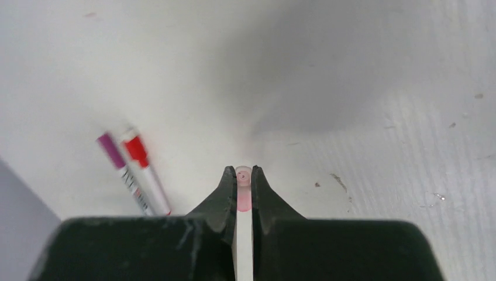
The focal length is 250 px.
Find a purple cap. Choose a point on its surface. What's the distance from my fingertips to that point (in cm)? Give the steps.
Where the fingertips would meet: pixel (246, 173), depth ~ 14.9 cm
Purple cap: pixel (106, 140), depth ~ 26.0 cm
Forward = object depth - fingertip depth = 26.0 - 14.9 = 11.1 cm
Right of the fingertips ~ -14.6 cm
Down from the fingertips ~ -2.0 cm
Distance = sqrt(forward**2 + right**2 + down**2) = sqrt(11.1**2 + (-14.6)**2 + (-2.0)**2) = 18.4 cm
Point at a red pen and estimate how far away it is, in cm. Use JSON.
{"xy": [133, 146], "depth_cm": 23.9}
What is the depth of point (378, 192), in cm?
16.4
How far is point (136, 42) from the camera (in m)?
0.185
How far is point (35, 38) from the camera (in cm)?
23.5
